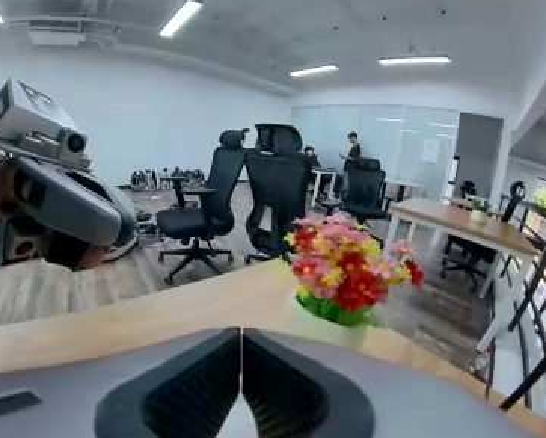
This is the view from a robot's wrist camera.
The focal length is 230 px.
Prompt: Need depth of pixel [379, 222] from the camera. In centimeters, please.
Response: Roughly 387.2 cm from the viewpoint.

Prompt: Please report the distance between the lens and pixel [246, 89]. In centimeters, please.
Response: Estimated at 542.9 cm.

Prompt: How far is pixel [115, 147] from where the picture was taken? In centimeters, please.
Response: About 375.4 cm.

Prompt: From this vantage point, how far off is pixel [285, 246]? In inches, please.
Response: I'd say 58.9 in.

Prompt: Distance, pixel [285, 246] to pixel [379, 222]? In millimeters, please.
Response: My estimate is 2970 mm.

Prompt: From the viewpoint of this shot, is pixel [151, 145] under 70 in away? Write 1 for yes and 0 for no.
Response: 0

